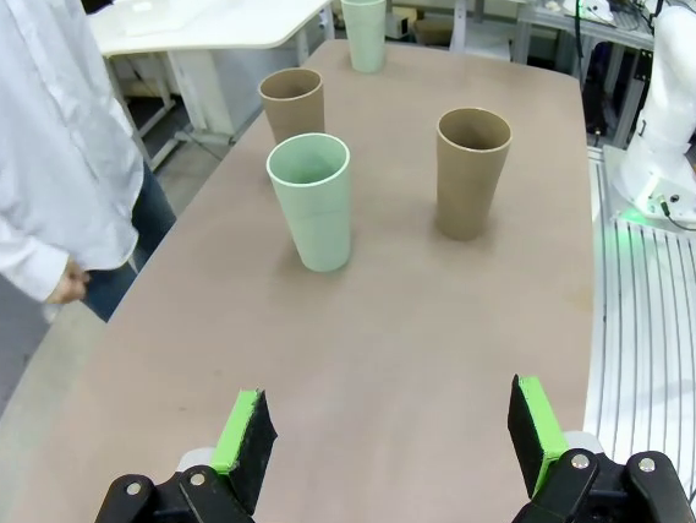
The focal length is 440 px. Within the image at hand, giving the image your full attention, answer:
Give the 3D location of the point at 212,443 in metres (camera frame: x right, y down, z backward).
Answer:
(-0.146, 0.196, -0.434)

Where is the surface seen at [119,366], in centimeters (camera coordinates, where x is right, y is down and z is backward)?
(-28.7, 13.2, -49.7)

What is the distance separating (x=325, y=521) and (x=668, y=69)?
2.780 feet

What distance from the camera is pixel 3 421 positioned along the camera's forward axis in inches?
52.00

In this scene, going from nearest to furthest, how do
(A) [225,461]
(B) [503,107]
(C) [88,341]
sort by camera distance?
(A) [225,461] < (B) [503,107] < (C) [88,341]

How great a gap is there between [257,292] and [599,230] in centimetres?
63.2

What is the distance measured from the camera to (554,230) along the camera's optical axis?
0.58 meters

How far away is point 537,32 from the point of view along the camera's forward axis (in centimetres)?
233.7

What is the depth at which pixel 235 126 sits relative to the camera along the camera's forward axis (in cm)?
224.9

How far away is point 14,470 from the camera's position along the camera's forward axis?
119.7 cm

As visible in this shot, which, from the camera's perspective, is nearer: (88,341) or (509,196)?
(509,196)

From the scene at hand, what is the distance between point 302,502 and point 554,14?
6.224 ft

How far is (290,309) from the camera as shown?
21.00 inches

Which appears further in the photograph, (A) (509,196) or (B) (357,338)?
(A) (509,196)

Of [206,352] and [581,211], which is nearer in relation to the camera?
[206,352]

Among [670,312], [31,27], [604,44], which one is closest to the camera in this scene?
[31,27]

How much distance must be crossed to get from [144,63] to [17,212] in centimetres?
231.7

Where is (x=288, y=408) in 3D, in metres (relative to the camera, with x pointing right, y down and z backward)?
(-0.064, 0.157, -0.456)

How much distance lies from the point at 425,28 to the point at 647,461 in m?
3.08

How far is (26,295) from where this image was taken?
1714 millimetres

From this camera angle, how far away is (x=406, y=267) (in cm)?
56.0

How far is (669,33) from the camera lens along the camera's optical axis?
0.53m

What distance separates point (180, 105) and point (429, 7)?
1943 millimetres
